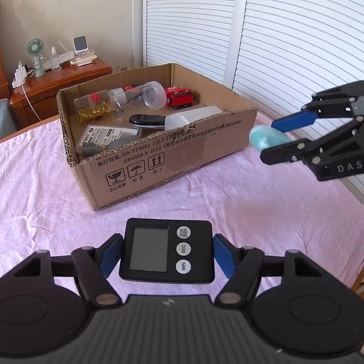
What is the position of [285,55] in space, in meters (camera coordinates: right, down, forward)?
(0.298, -0.359, 0.459)

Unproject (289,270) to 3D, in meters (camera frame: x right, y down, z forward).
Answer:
(0.046, 0.036, 0.074)

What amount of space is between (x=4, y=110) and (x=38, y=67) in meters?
0.315

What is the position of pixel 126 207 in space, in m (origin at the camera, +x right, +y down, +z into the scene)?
(-0.065, 0.029, 0.240)

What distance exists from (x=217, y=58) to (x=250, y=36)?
216 mm

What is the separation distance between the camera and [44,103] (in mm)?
703

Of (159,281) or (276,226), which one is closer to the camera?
(159,281)

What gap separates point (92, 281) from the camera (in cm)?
6.6

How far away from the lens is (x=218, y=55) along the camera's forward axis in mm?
706

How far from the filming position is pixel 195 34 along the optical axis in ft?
2.450

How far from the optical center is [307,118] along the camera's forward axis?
7.51 inches

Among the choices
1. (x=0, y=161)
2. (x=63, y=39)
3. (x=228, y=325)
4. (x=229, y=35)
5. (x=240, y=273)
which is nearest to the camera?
(x=228, y=325)

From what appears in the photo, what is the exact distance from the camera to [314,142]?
0.471 ft

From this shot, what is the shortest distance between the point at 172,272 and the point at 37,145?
33.6 cm

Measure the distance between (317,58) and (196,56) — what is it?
567 mm

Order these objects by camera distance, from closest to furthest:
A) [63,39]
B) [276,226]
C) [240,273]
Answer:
1. [240,273]
2. [276,226]
3. [63,39]

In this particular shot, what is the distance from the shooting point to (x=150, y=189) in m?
0.257

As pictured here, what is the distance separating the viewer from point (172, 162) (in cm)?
24.8

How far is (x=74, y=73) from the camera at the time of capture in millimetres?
737

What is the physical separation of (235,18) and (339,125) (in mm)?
461

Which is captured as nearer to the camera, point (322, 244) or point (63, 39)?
point (322, 244)

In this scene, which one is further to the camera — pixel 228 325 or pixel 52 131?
pixel 52 131

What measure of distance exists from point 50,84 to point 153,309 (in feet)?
3.054
